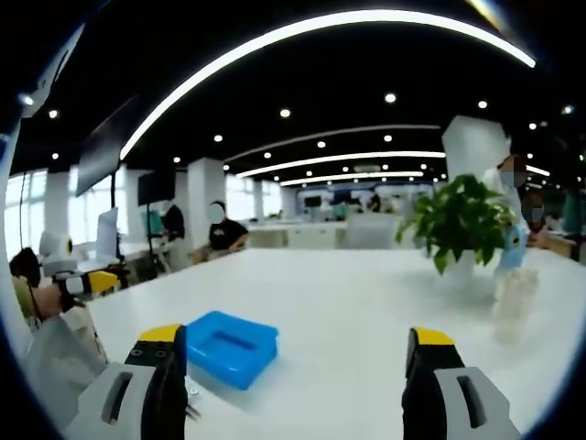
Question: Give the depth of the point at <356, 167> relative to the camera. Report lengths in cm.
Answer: 481.5 cm

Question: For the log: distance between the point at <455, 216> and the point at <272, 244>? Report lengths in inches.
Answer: 141.9 in

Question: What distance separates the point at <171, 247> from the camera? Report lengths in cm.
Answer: 207.9 cm

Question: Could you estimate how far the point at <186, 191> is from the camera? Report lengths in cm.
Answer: 431.0 cm

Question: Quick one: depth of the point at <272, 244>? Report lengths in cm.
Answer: 385.4 cm

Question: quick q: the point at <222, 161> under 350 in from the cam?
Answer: yep

